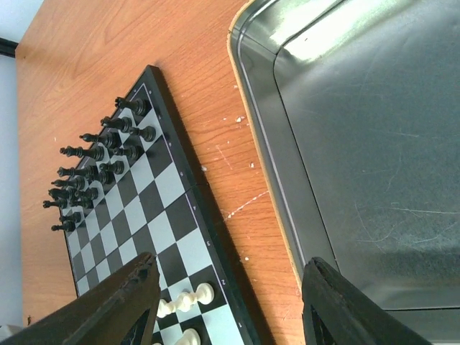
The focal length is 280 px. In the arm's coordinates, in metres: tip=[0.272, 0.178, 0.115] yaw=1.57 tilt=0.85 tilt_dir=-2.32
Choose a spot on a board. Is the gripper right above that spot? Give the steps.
Board: pixel (157, 208)
Where the gripper would land: (338, 230)
Gap right in the image ≈ -0.165 m
Gap up in the image ≈ 0.007 m
Image right, in the arm's axes = (cos(yaw), sin(yaw)) = (cos(1.57), sin(1.57)) = (0.001, 1.000)
Image up, in the arm's axes = (-sin(yaw), cos(yaw)) = (-1.000, 0.001)
Move = gap right · image right + gap up · image up = -0.165 · (0.001, 1.000) + 0.007 · (-1.000, 0.001) = (-0.007, -0.165) m
New position = tip + move = (0.272, 0.178) + (-0.007, -0.165) = (0.265, 0.013) m
Length of the move = √((-0.007)² + (-0.165)²) = 0.165 m
Lined up (within 0.02 m)? 0.165 ≥ 0.02, so no
